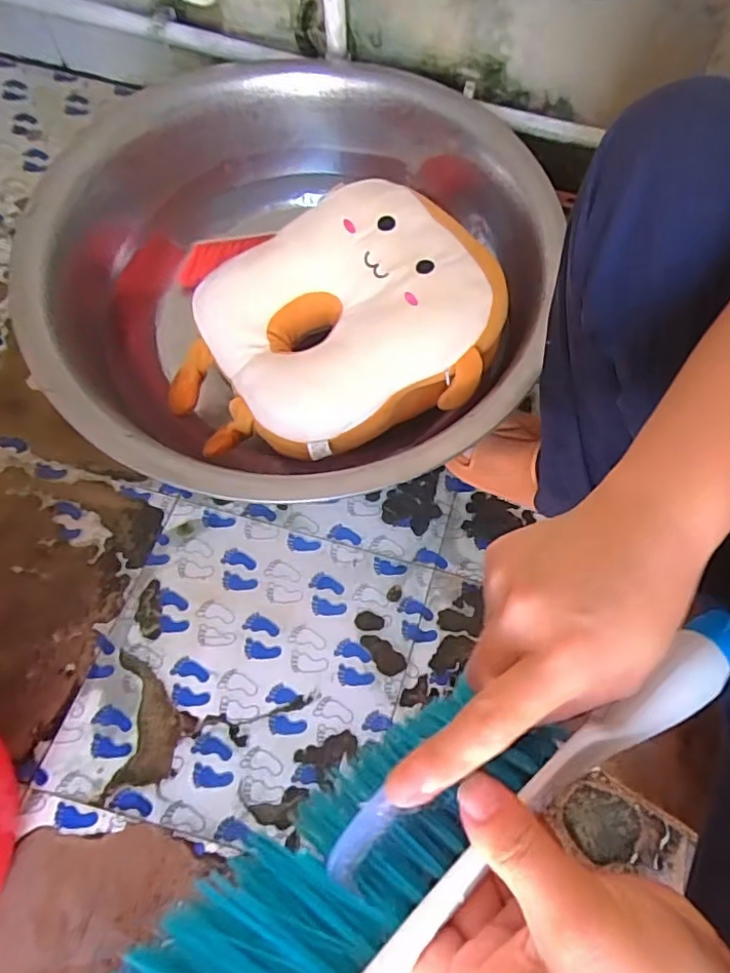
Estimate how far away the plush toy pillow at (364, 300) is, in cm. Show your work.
Edges: (179, 281), (506, 281)
Real size ~ 35.8 cm
Size in pixels = 506 - 179 = 327 px
Focal length ~ 580 px
Depth = focal length * real size / size in pixels = 580 * 35.8 / 327 = 63.5 cm
